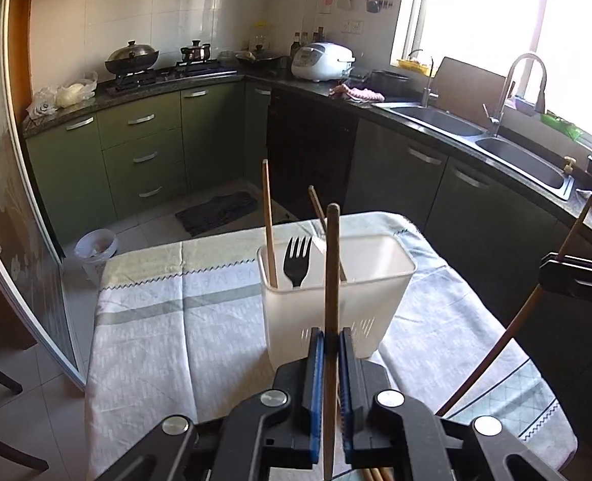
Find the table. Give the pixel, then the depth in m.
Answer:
(169, 335), 0.382 m

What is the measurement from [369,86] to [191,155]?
1.059 m

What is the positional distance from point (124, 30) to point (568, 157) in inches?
95.50

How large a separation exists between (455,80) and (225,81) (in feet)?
3.961

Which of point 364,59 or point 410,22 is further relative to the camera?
point 364,59

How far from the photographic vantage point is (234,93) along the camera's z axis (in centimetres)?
165.1

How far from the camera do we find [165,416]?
11.54 inches

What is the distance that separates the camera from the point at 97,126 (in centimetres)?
125.9

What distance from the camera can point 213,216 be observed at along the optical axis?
1828mm

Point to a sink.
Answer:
(520, 157)

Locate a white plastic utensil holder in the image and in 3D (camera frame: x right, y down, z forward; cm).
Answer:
(369,301), at (6.9, 5.7, 28.4)

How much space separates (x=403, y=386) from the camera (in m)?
0.338

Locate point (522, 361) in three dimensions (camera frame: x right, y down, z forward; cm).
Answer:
(34.0, 18.1, 35.6)

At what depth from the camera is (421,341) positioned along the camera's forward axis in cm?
39.2

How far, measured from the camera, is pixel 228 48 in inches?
76.25

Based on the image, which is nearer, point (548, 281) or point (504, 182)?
point (548, 281)

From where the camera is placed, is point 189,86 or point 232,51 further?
point 232,51

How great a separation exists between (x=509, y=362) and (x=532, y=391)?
61 mm

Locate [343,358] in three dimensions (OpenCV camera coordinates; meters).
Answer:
(0.015, 0.039, 0.099)

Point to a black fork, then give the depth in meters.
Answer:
(297, 262), 0.310 meters

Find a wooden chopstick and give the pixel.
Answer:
(330, 274)

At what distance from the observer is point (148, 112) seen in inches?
55.36
